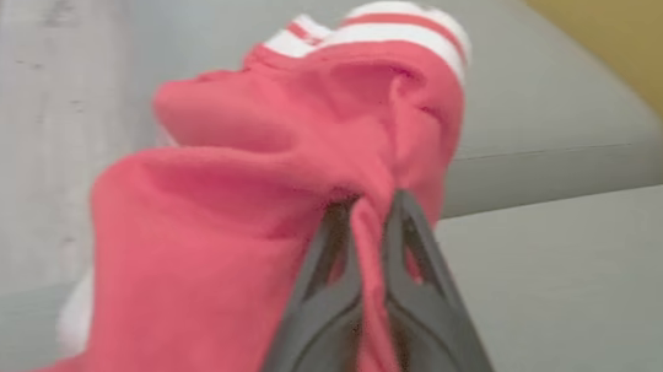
How much distance lies between the spot at (643, 12) and the spot at (577, 189), point to point? In cm, please.
Answer: 31.9
Work out how far the spot at (496, 253) is from the camera's viewpoint. In cm, please.
Answer: 42.4
From the viewpoint of this shot, is the spot at (628, 27) under 50 centimetres away?
Answer: no
Length of the straight line joining the spot at (496, 253) and the spot at (628, 27)? In cm, please.
Answer: 56.0
What's the length of the vector from the spot at (489, 271) to the spot at (197, 42)? In cm, please.
Answer: 44.3
What depth would a depth sensor at the camera report for the spot at (197, 42)? In cm, please.
Answer: 68.6
Give me the range from the camera to the spot at (507, 146). In cm, please.
Answer: 60.6
Is the spot at (577, 189) in excess of 40 centimetres from the lens?
Answer: yes
